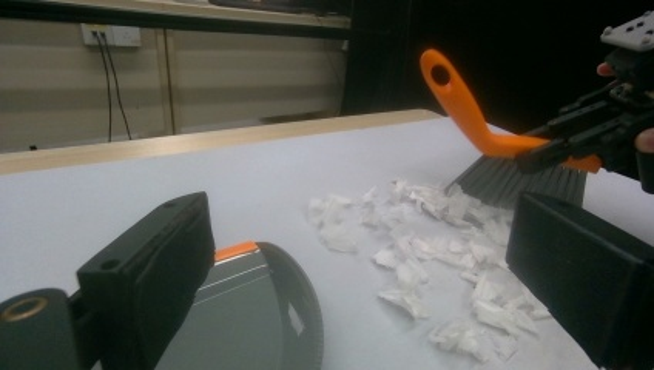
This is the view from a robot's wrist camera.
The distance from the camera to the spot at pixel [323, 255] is 26.7 cm.
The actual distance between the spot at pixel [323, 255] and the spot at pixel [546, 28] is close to 101.8 cm.
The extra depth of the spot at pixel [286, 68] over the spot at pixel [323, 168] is 125.3 cm.
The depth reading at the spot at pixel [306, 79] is 175.1 cm.
